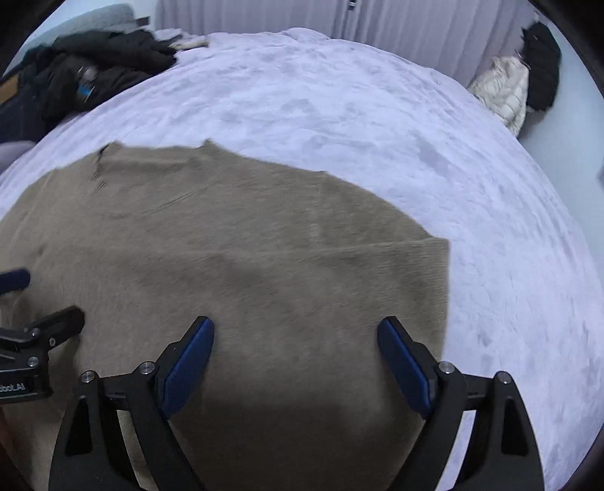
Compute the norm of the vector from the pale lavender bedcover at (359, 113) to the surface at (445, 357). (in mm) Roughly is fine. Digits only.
261
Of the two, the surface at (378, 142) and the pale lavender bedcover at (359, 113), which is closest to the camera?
surface at (378, 142)
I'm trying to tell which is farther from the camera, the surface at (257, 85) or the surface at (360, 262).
surface at (257, 85)
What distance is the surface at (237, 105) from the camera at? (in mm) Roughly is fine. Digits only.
229
